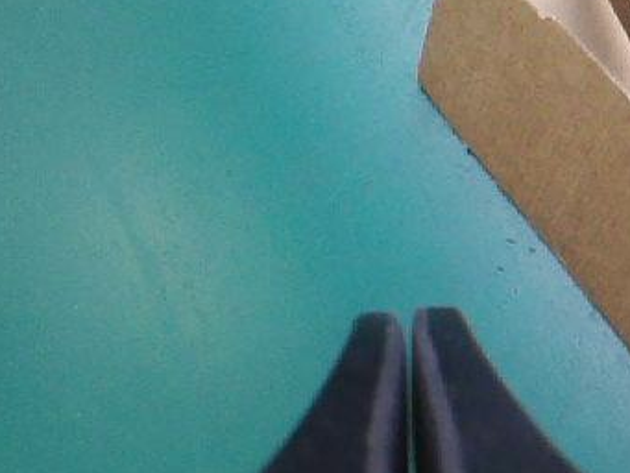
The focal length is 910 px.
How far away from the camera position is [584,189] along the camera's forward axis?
36.3 centimetres

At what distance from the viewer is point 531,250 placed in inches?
16.15

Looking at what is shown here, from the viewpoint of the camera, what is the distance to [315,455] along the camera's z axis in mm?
85

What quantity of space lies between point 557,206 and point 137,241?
226 millimetres

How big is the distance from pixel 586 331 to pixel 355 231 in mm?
120

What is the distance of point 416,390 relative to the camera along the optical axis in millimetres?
100

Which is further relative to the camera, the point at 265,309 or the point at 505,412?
the point at 265,309

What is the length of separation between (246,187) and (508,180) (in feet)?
0.46

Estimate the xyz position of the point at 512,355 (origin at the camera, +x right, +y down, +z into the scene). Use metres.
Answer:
(0.087, 0.052, 0.402)

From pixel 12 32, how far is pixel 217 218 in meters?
0.20

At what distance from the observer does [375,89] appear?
0.46 meters

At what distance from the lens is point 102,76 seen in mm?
535

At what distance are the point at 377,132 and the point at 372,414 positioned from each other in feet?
1.22

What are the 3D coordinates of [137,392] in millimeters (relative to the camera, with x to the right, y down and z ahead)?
(-86, 76, 473)

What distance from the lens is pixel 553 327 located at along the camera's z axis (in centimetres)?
39.8

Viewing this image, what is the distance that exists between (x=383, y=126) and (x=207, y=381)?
151 millimetres

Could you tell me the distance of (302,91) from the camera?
479mm

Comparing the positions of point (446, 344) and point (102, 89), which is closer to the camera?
point (446, 344)

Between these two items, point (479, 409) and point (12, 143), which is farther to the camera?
point (12, 143)

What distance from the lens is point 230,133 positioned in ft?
1.61

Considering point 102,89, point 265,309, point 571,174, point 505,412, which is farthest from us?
point 102,89

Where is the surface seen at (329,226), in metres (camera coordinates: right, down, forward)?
(0.007, -0.005, 0.453)

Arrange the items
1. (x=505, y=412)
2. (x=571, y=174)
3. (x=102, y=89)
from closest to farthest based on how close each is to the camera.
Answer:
(x=505, y=412), (x=571, y=174), (x=102, y=89)
